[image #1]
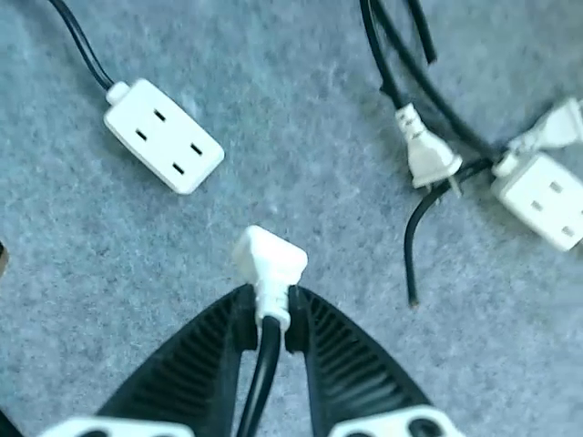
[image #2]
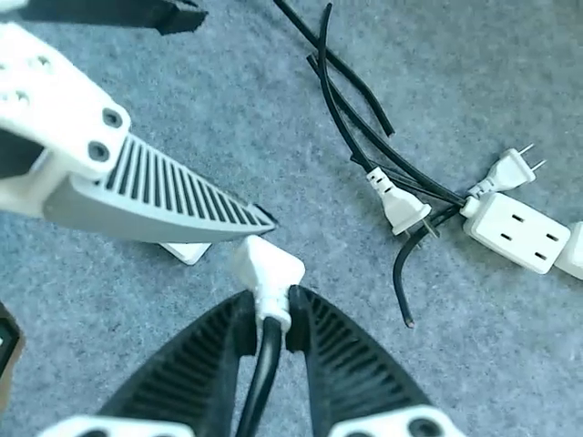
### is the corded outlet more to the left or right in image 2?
right

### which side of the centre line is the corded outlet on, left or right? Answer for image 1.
left

